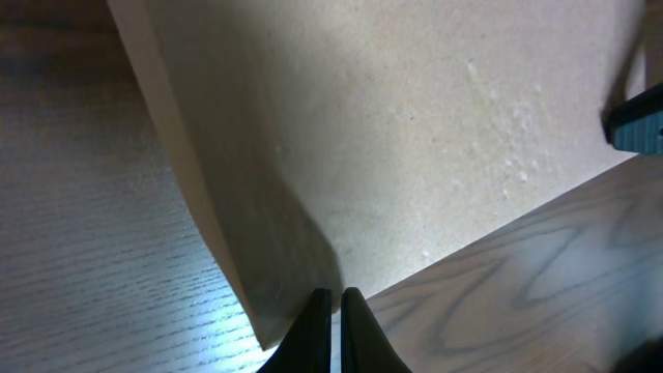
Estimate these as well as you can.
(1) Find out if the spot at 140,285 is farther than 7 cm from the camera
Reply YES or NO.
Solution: YES
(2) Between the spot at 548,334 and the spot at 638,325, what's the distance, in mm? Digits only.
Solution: 165
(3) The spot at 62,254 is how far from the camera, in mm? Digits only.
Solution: 157
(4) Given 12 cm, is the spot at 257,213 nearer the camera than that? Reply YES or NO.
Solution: YES
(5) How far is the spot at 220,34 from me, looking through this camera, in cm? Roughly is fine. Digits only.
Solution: 9
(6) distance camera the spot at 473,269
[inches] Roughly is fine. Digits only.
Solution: 11
